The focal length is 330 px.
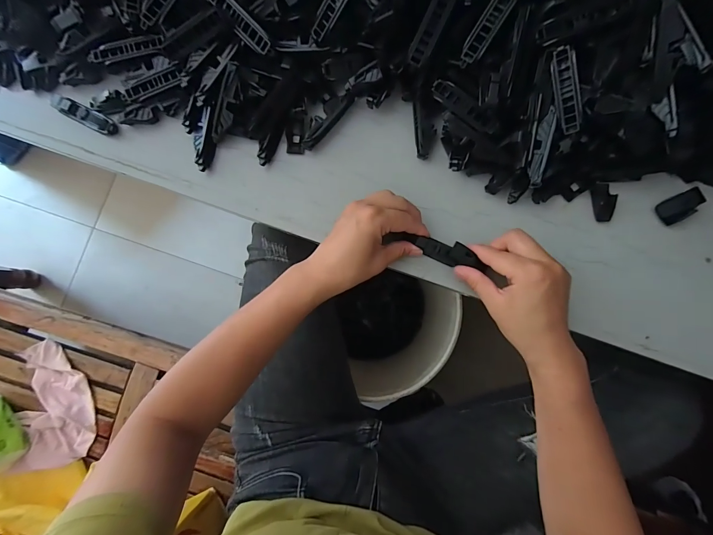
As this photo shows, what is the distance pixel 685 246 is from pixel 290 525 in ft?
1.63

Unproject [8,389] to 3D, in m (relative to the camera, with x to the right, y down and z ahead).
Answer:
(-0.674, 0.236, 0.641)

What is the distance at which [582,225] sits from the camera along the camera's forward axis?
0.35 meters

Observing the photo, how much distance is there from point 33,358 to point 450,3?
0.88m

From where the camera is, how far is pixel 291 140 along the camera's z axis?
367 mm

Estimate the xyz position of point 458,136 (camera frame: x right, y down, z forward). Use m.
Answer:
(0.101, -0.129, 0.328)

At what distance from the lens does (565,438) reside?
0.28m

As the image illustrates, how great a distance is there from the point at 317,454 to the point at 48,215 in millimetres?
1104

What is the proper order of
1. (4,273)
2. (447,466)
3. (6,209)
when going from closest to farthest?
(447,466) < (4,273) < (6,209)

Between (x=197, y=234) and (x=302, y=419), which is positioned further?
(x=197, y=234)

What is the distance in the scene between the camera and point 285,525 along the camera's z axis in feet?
1.09

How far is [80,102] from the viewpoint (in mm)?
381

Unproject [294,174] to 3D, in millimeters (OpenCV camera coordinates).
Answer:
(-69, -103, 367)

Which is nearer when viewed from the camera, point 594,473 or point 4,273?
point 594,473

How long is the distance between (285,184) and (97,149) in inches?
8.67

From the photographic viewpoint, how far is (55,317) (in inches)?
25.00

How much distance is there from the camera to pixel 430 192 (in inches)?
14.37

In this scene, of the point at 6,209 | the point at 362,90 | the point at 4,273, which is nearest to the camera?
the point at 362,90

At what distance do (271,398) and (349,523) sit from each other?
0.18 meters

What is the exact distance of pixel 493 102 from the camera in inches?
12.10

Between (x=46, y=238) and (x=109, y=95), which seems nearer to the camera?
(x=109, y=95)

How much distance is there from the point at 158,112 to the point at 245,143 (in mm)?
98

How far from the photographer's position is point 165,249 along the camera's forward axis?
2.910 ft
